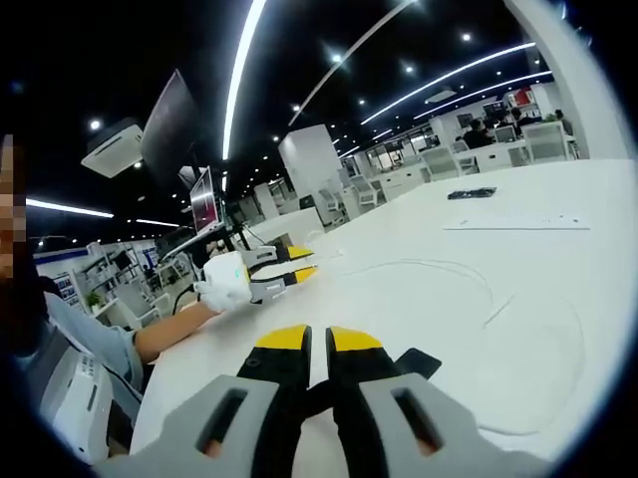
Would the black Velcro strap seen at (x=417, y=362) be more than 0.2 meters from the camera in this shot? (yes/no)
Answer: no
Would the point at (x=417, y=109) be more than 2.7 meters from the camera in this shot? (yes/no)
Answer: yes
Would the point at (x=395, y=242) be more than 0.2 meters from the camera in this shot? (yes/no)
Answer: yes
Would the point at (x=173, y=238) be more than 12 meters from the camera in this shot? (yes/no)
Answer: no
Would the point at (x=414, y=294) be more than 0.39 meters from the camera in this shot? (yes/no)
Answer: no
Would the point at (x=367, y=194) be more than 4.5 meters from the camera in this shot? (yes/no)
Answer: no
